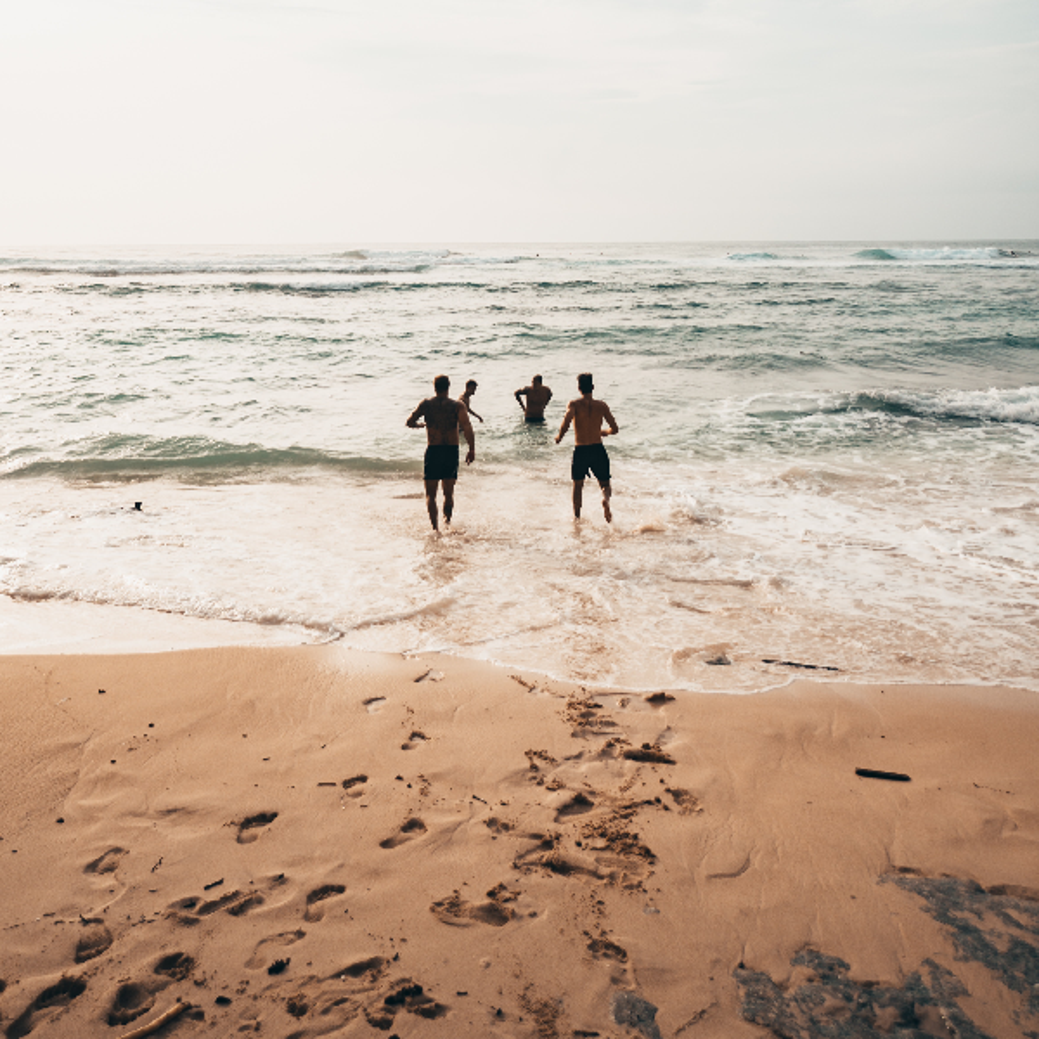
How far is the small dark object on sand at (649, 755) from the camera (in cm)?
364.1
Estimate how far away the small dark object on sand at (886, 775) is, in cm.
350.6
